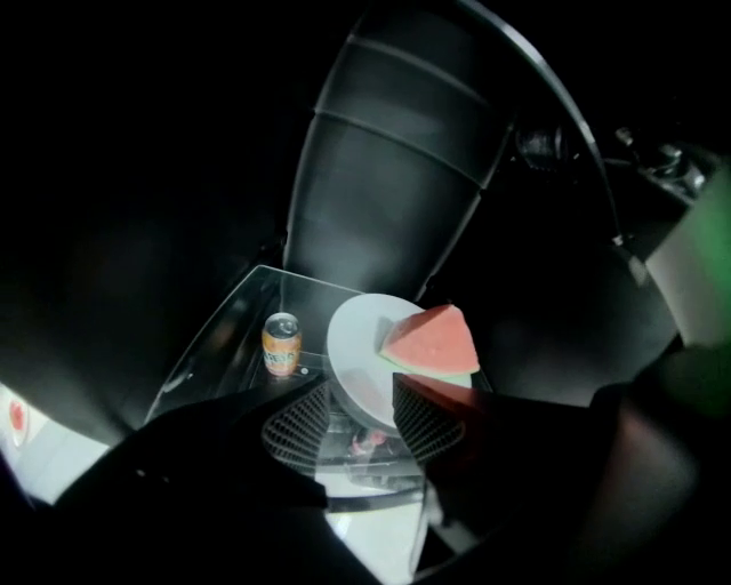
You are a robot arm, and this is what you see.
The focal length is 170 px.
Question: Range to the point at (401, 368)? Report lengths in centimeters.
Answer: Maybe 13.2 cm.

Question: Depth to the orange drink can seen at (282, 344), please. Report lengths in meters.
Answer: 0.234 m from the camera.

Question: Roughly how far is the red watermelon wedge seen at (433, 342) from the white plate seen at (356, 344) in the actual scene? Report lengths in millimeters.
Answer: approx 62 mm

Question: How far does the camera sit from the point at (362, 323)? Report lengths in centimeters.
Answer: Estimated at 14.8 cm.

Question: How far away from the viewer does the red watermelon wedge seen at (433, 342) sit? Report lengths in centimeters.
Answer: 13.0 cm.

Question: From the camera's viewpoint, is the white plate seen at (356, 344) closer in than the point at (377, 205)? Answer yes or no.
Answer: yes

